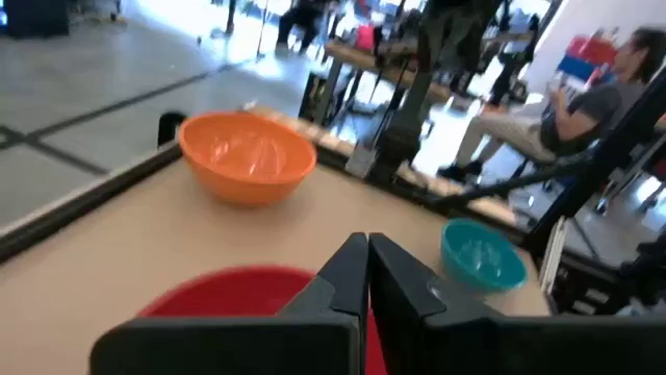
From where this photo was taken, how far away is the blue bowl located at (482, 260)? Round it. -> 63 centimeters
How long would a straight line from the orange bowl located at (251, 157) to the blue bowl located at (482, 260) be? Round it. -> 48 centimeters
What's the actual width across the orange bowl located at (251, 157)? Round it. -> 21 centimeters
